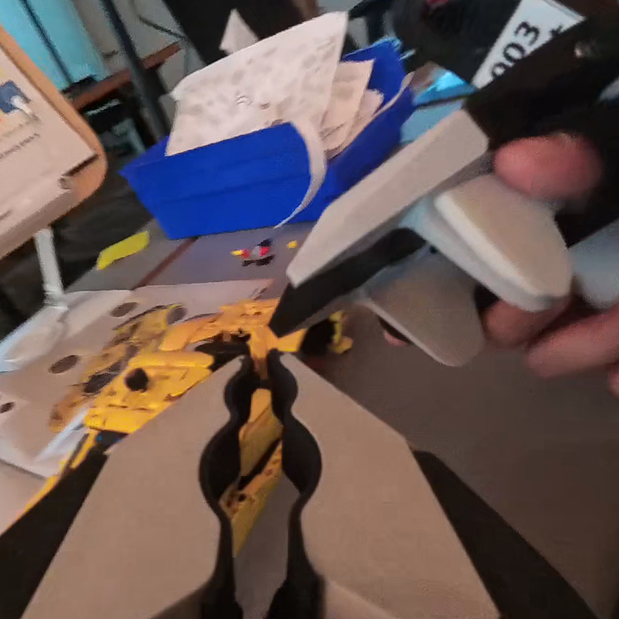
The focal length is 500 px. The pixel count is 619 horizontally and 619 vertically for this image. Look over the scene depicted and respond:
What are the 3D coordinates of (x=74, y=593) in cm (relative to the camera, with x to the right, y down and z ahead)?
(-3.3, 3.9, 6.0)

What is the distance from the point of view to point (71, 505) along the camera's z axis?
0.076 m

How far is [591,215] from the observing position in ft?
0.536

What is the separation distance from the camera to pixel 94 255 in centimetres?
274.2

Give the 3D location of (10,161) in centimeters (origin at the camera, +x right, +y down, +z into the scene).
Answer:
(-27.8, -12.8, 47.6)

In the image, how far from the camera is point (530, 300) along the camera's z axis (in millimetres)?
142

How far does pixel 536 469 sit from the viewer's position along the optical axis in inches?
8.90

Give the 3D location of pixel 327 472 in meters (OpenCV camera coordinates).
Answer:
(0.003, 0.031, 0.088)

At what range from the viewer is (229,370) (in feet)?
0.395

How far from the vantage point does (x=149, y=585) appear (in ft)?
0.204

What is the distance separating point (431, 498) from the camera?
3.25 inches

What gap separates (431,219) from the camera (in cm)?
15.0
